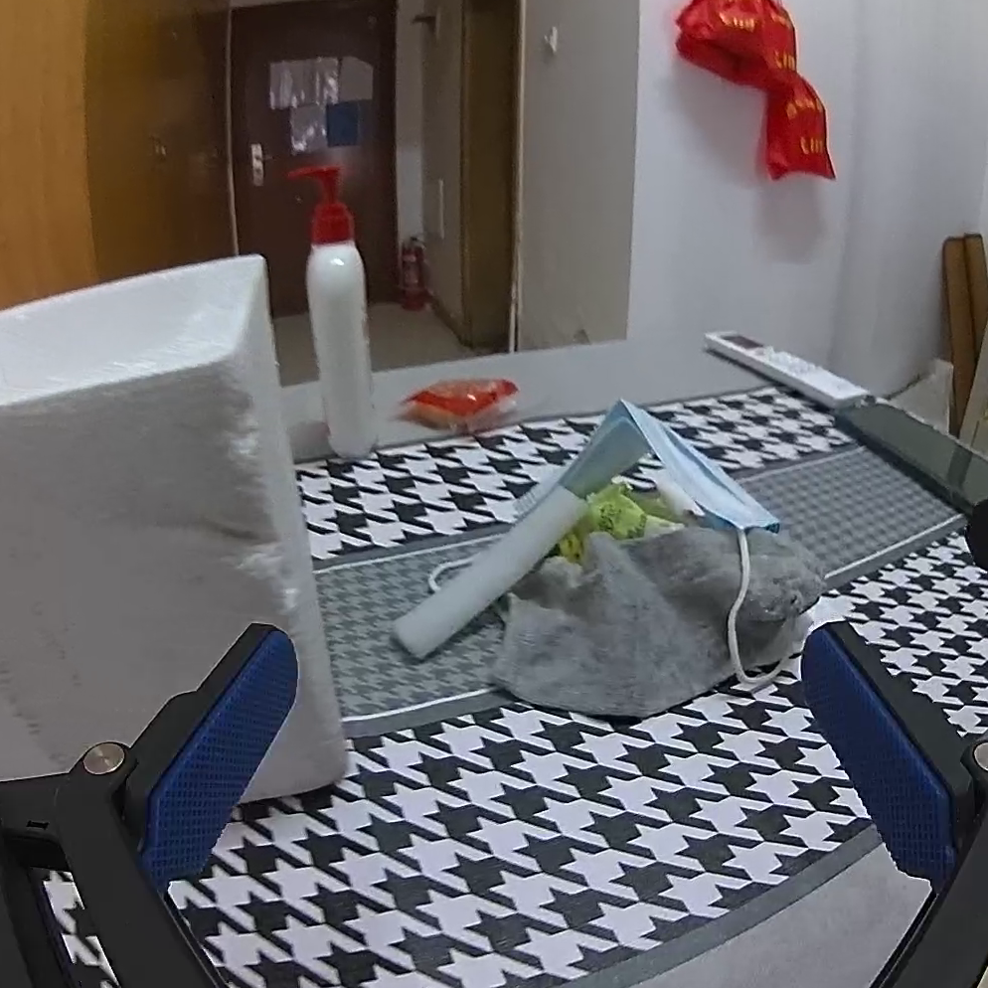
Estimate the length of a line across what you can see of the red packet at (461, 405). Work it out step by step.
True size ~ 8.6 cm
Opposite edges: (403, 408), (510, 404)
Size in pixels = sqrt((510 - 403)**2 + (408 - 404)**2) = 107 px
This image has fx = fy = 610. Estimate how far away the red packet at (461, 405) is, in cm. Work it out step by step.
Depth = focal length * true size / size in pixels = 610 * 8.6 / 107 = 49.0 cm
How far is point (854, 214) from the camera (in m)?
1.627
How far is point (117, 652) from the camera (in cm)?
13.3
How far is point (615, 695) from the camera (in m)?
0.231
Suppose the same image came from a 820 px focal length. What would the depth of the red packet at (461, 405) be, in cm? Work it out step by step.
Depth = focal length * true size / size in pixels = 820 * 8.6 / 107 = 65.9 cm
